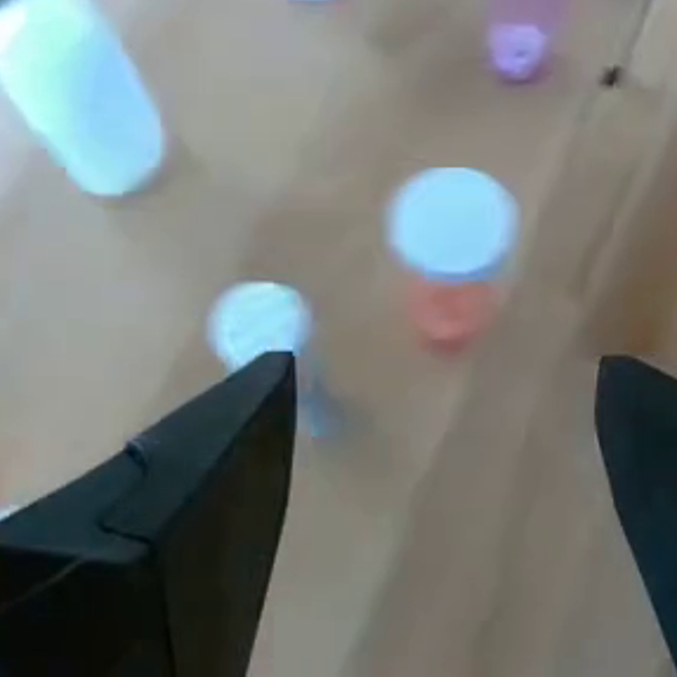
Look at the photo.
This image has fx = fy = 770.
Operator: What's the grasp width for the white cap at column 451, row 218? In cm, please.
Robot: 2.8 centimeters or so.
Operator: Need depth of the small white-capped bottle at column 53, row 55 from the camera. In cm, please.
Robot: Looks like 19.4 centimeters.
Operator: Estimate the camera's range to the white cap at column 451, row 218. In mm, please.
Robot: 168 millimeters or so.
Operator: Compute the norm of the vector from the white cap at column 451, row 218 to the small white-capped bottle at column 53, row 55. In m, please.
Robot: Estimated: 0.111 meters.
